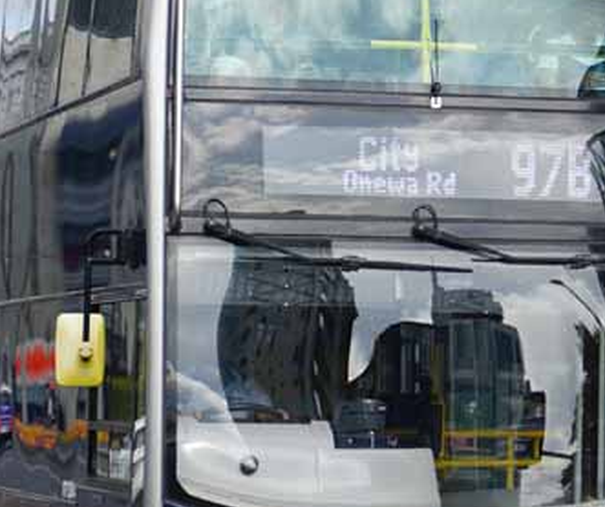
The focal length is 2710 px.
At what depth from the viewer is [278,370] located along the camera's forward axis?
10.7m

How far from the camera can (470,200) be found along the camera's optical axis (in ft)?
35.9

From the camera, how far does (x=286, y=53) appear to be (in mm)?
10914

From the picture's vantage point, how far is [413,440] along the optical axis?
1068 centimetres

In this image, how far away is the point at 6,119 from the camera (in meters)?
13.7

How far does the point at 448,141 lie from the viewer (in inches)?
432

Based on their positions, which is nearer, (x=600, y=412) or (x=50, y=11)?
(x=600, y=412)

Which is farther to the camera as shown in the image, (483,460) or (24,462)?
(24,462)

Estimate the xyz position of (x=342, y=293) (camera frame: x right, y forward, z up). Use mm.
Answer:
(160, 10803, -160)

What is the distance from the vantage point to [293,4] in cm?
1097

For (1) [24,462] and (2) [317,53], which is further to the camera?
(1) [24,462]

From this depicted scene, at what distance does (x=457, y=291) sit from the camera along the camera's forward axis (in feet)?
35.5

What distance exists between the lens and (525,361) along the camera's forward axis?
10799 millimetres

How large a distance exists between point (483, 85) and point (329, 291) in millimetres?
1075

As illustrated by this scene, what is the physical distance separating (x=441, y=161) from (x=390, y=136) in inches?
9.2

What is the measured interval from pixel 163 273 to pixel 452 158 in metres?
1.27

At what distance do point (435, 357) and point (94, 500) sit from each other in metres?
1.70

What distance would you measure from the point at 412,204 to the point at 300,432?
1.03 meters

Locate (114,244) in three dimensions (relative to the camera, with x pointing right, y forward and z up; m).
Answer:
(-0.77, 11.12, 0.04)

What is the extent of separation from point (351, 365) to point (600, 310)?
1.05m

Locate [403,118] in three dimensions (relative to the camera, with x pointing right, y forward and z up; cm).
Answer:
(41, 1094, 55)
